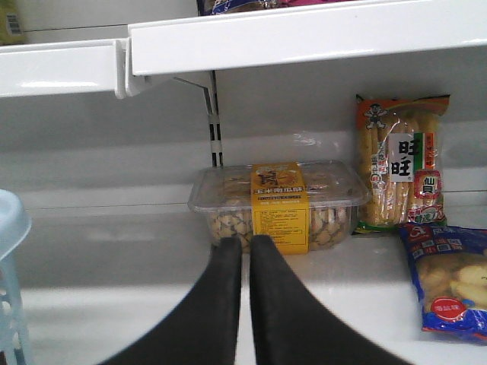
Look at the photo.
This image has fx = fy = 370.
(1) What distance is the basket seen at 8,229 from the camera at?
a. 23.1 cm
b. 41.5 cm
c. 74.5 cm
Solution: a
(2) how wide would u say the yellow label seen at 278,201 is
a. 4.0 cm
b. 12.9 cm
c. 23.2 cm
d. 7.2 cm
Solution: d
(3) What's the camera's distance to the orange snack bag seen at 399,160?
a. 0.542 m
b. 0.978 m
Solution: a
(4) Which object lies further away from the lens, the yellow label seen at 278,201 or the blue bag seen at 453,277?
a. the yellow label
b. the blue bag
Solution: a
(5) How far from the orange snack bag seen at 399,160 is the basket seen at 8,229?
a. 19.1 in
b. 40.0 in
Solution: a
